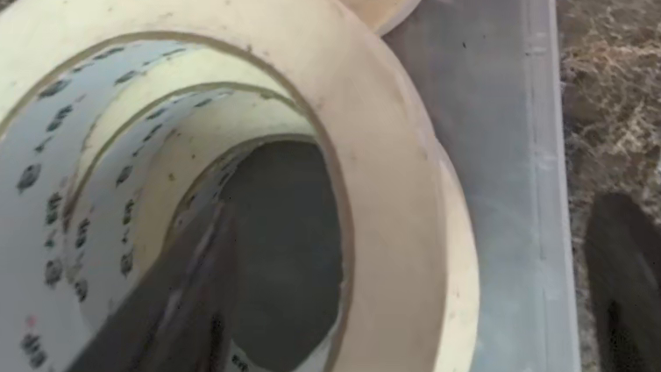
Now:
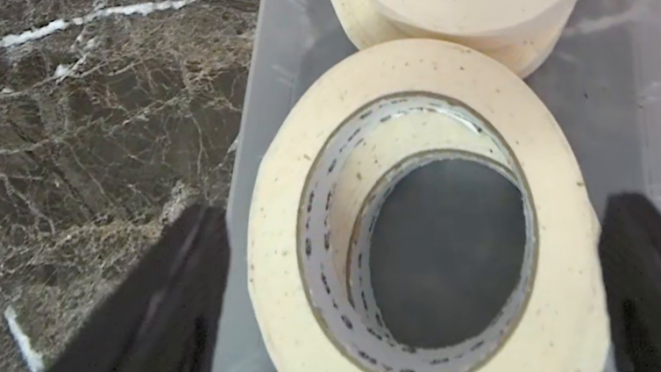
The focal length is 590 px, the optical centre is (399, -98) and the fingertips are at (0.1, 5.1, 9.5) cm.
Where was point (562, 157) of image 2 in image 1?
[408, 127]
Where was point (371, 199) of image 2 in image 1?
[194, 184]
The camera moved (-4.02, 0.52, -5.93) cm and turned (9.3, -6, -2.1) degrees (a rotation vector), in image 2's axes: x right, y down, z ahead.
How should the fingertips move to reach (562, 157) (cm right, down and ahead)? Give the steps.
Match in image 1: (408, 127)
Lens distortion: small
Without the rotation = (408, 127) rotated by (-9.3, 6, 2.1) degrees = (463, 248)
Disparity in x = 463 − 562 = -99 px
Pixels from centre = 463 − 399 = 64 px
Depth = (focal length × move right − pixels from centre × move ahead) / disparity = (590 × (-4.02) − 64 × (-5.93)) / (-99) = (-2371.8 − (-379.52)) / (-99) = -1992.28 / (-99) = 20.1 cm
Right of the camera ≈ 5.6 cm
Down from the camera ≈ 8.1 cm
Offset = (right, down, depth) − fingertips = (5.6, 8.1, 20.1) − (0.1, 5.1, 9.5) = (5.5, 3.0, 10.6) cm
Between the fingers? no
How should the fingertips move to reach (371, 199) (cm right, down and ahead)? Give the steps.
Match in image 1: (194, 184)
Lens distortion: small
Without the rotation = (194, 184) rotated by (-9.3, 6, 2.1) degrees = (233, 293)
Disparity in x = 233 − 371 = -138 px
Pixels from centre = 233 − 399 = -166 px
Depth = (focal length × move right − pixels from centre × move ahead) / disparity = (590 × (-4.02) − (-166) × (-5.93)) / (-138) = (-2371.8 − 984.38) / (-138) = -3356.18 / (-138) = 24.3 cm
Right of the camera ≈ -1.2 cm
Down from the camera ≈ 11.4 cm
Offset = (right, down, depth) − fingertips = (-1.2, 11.4, 24.3) − (0.1, 5.1, 9.5) = (-1.3, 6.3, 14.8) cm
Between the fingers? no
